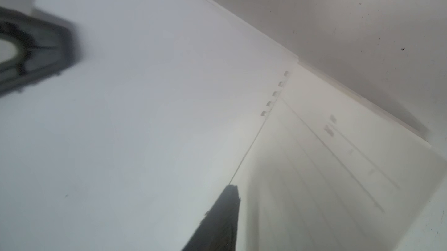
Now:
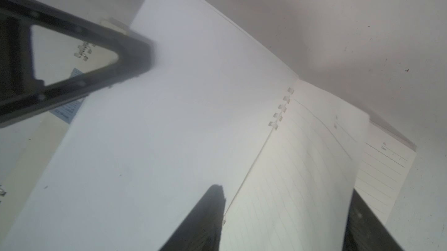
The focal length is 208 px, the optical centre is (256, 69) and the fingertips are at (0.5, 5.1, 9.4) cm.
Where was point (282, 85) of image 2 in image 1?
[274, 70]
